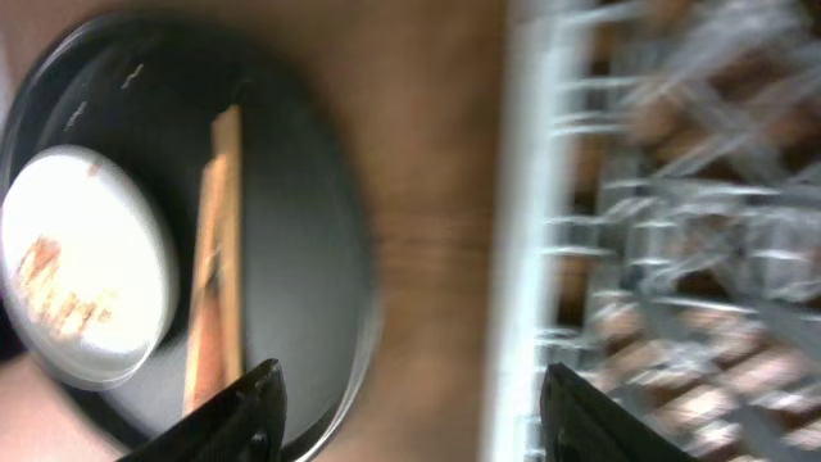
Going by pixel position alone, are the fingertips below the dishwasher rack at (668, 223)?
Yes.

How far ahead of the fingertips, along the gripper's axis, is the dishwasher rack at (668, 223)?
Close to 112 mm.

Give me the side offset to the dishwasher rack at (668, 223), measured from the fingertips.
Should be 126 mm to the right.

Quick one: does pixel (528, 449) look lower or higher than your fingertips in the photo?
In the photo, pixel (528, 449) appears lower than the fingertips.

